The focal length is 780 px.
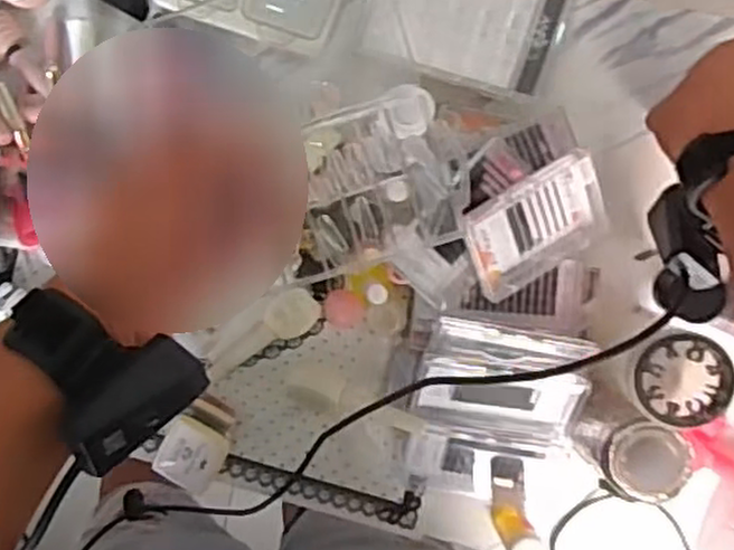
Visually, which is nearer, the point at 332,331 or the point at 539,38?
the point at 539,38

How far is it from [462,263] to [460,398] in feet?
0.343

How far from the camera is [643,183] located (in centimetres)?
65.2

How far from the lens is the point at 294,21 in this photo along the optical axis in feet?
1.908

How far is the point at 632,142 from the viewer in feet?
2.125

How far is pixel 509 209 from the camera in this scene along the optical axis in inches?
22.35

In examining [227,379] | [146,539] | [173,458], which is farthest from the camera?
[146,539]

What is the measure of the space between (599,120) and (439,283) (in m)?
0.179

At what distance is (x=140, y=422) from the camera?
1.169 ft

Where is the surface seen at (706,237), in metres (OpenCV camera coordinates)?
(0.191, -0.024, 0.506)

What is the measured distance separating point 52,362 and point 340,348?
1.041 ft

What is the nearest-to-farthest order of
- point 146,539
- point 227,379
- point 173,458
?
point 173,458
point 227,379
point 146,539

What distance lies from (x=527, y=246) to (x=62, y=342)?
349mm

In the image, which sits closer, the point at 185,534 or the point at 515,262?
the point at 515,262

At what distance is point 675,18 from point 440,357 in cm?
30.7

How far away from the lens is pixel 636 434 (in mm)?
578

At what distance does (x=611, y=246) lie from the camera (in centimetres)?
65.9

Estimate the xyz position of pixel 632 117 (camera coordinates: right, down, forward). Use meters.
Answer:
(0.194, -0.122, 0.637)

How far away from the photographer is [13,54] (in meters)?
0.567

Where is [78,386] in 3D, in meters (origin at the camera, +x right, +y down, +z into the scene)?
(-0.141, 0.055, 0.365)

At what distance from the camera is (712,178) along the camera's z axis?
47.9 cm

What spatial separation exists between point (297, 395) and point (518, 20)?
327 mm

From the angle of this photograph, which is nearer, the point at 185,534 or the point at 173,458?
the point at 173,458
